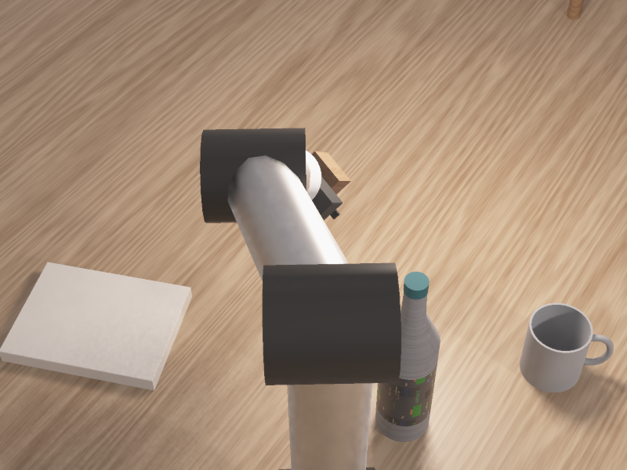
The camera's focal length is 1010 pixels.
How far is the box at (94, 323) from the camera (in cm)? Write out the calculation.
Physical size ≈ 24.2 cm
Opposite edges: (21, 309), (174, 339)
Apparent size = √((174 − 21)² + (339 − 309)²) = 156 px
Distance = focal length × physical size ÷ apparent size = 1010 × 24.2 ÷ 156 = 156.7 cm
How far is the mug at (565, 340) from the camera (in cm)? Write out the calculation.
Physical size ≈ 12.7 cm
Opposite edges: (526, 380), (588, 318)
Apparent size = √((588 − 526)² + (380 − 318)²) = 88 px
Distance = focal length × physical size ÷ apparent size = 1010 × 12.7 ÷ 88 = 145.8 cm
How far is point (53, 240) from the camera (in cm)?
166.8
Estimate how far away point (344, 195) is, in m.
1.73
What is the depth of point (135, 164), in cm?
179.1
